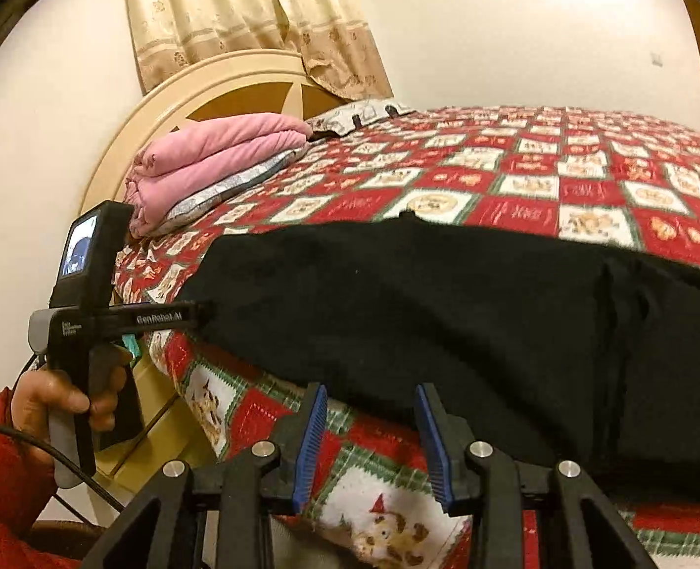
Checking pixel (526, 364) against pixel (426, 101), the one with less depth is pixel (526, 364).
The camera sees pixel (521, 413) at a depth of 11 centimeters.
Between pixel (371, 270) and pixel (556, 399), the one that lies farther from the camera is pixel (371, 270).
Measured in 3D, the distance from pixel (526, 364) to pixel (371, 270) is 12 centimeters.
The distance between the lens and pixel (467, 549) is 9 centimeters.
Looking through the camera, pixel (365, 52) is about 152 centimeters away.
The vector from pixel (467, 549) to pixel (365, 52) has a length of 216 centimeters.
